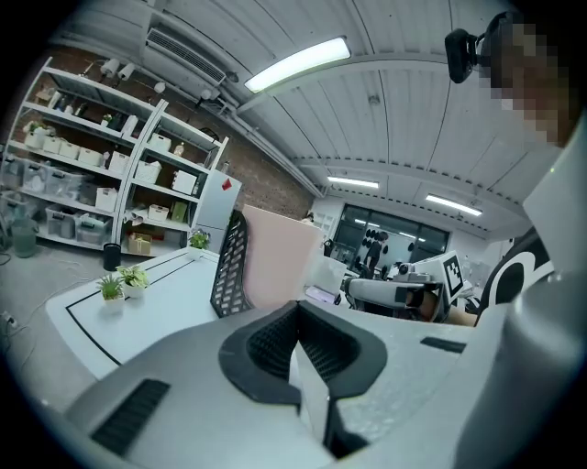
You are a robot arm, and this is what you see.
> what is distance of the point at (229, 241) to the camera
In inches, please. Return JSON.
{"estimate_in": 14.3}
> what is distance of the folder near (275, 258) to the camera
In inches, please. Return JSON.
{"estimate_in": 11.0}
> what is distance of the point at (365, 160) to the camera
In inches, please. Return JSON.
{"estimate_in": 97.8}
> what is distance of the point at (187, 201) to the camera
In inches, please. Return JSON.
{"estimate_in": 76.6}
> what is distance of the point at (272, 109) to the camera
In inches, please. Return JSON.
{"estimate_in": 75.9}
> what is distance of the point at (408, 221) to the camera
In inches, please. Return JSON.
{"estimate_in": 142.4}
